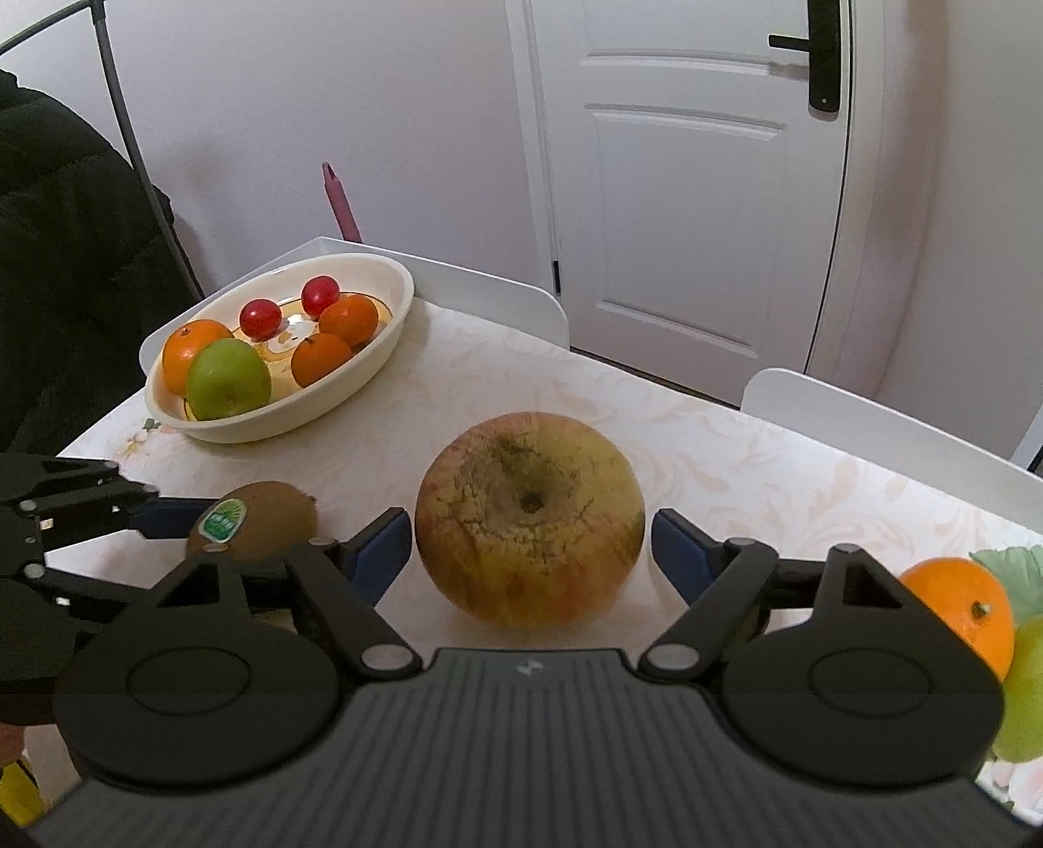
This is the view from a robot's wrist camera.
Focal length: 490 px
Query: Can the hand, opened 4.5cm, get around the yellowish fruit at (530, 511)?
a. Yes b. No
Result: b
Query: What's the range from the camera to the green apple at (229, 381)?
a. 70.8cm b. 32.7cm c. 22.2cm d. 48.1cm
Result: c
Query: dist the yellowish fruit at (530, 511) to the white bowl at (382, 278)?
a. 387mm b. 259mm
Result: b
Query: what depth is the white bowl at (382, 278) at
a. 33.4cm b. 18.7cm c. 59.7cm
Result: a
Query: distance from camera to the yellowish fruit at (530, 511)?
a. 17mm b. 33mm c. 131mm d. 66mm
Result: c
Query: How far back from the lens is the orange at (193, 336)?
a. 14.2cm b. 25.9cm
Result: b
